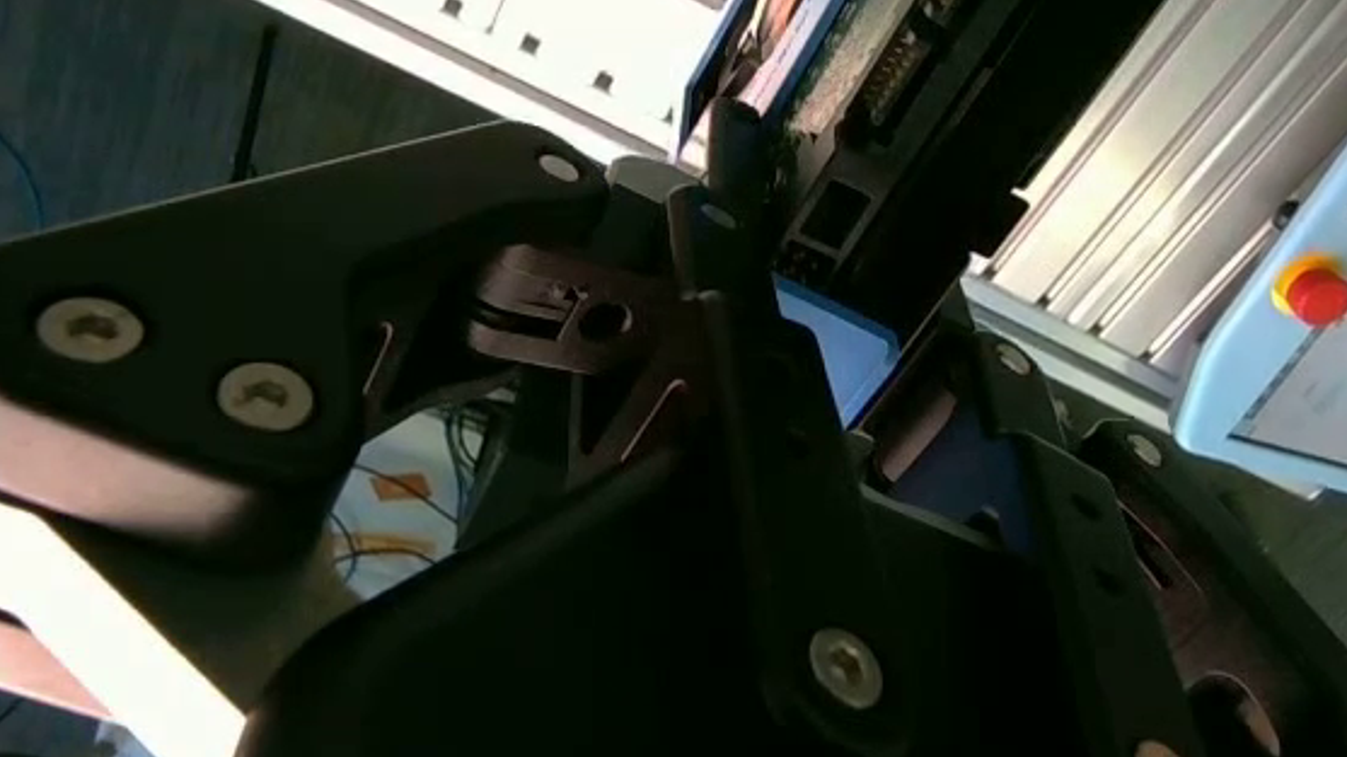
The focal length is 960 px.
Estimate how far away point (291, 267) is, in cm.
8.2
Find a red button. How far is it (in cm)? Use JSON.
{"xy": [1319, 293], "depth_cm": 48.2}
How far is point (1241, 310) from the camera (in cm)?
50.7
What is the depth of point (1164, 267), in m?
0.542
